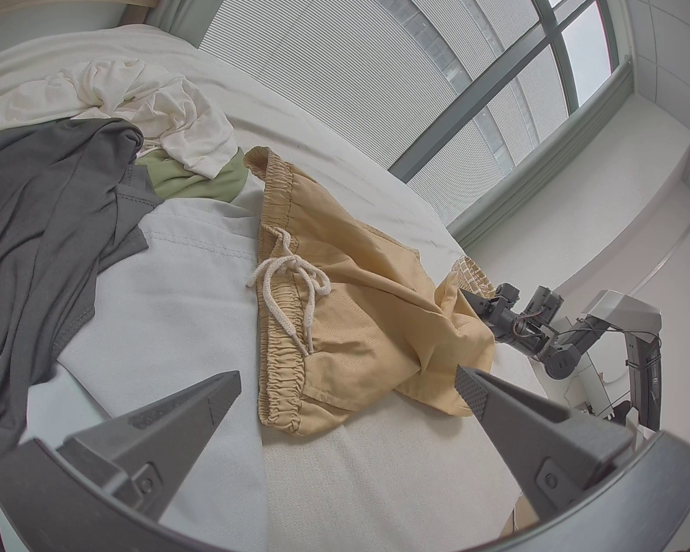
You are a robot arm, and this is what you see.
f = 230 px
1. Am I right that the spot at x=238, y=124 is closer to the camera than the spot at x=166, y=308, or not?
No.
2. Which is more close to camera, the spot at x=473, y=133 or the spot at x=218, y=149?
spot at x=218, y=149
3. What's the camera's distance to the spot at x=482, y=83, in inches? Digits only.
38.6
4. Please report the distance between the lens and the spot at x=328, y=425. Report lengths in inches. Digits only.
6.7
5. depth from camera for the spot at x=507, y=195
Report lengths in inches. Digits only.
60.6
